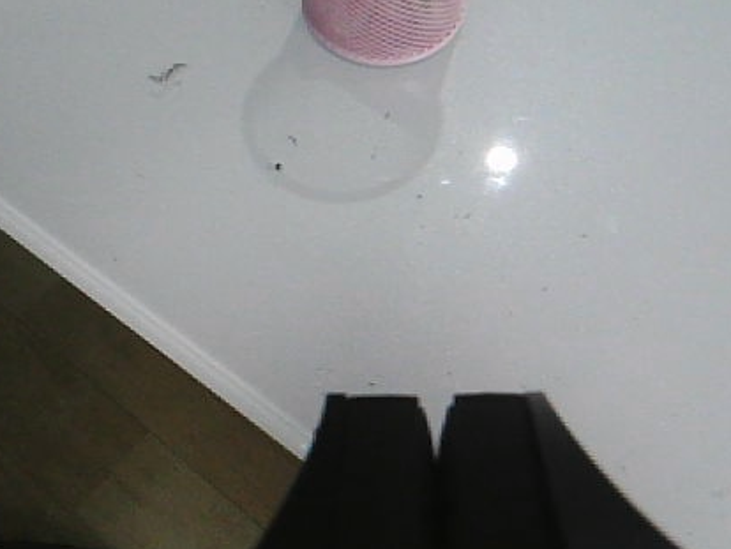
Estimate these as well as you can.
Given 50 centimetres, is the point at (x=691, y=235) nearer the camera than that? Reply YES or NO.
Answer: YES
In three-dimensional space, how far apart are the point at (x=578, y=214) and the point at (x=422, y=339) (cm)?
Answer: 9 centimetres
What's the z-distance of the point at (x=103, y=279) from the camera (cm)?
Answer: 37 centimetres
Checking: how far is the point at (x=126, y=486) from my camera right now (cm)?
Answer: 110 centimetres
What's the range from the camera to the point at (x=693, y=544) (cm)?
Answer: 32 centimetres
